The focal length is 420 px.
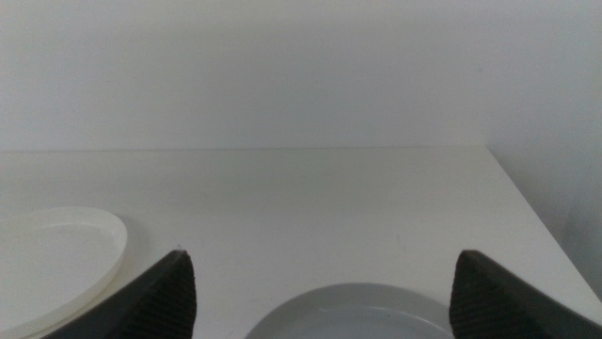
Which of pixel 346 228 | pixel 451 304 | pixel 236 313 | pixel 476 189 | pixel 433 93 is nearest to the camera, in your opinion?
pixel 451 304

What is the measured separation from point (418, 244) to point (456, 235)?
1.76 inches

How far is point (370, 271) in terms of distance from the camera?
39.1cm

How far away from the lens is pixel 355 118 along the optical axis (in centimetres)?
63.4

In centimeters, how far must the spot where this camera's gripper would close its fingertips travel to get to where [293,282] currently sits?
27.2

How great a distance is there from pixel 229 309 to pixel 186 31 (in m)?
0.400

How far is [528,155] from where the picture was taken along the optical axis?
2.109ft

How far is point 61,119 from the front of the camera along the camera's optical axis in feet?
2.172

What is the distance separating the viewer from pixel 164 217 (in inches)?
19.35

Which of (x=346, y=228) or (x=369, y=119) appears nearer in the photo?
(x=346, y=228)

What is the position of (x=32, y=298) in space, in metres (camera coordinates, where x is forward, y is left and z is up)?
(0.372, 0.229, -0.111)

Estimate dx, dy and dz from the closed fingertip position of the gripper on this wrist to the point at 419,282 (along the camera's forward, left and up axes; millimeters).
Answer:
(257, -102, -65)

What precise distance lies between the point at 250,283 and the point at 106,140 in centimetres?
41.7

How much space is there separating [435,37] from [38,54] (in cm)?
56.4

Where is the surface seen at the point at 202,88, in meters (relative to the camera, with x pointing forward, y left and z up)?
(0.626, 0.136, 0.122)

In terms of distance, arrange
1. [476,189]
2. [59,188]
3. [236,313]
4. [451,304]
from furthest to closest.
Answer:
[59,188]
[476,189]
[236,313]
[451,304]

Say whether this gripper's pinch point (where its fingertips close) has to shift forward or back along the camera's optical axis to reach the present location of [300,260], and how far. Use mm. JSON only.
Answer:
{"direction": "forward", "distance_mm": 291}

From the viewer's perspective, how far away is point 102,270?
0.405 metres

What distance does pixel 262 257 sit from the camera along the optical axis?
1.369 ft

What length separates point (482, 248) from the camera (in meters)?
0.418

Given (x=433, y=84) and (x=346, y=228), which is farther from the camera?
(x=433, y=84)

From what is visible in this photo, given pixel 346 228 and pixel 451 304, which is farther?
pixel 346 228

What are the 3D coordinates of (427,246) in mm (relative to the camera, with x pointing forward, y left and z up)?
(424, -132, -74)

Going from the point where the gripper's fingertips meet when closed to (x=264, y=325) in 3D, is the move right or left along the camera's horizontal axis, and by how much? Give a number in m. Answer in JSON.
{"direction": "left", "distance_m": 0.030}

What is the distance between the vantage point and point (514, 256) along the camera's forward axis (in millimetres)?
403

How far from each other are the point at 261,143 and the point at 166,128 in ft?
0.492

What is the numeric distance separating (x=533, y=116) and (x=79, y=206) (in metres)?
0.628
